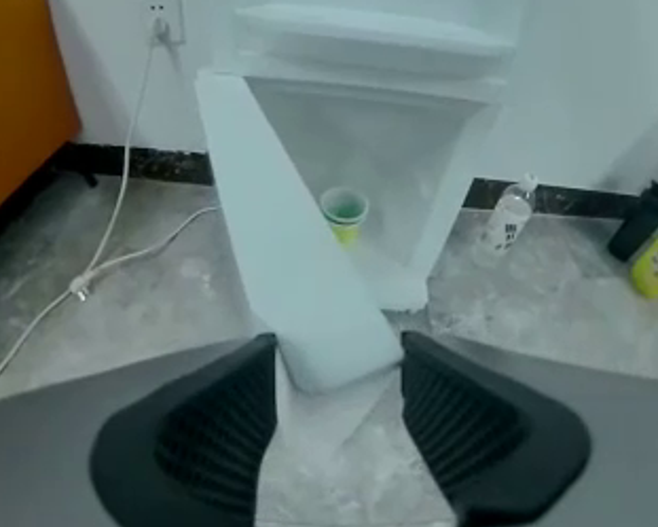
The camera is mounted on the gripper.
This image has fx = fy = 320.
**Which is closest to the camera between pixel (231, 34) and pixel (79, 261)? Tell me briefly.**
Looks like pixel (231, 34).

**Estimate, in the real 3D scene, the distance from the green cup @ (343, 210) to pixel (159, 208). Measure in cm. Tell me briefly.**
roughly 42.6 centimeters

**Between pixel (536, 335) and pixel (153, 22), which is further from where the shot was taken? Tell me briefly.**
Pixel (536, 335) is more distant.

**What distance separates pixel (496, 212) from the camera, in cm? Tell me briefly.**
Around 54.5 centimeters.

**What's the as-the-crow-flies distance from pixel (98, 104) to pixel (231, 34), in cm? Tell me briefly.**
About 56.1 centimeters apart.

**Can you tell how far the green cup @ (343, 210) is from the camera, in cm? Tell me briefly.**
It's about 49.7 centimeters away.

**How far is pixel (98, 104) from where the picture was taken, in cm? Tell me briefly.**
Its depth is about 54.7 centimeters.

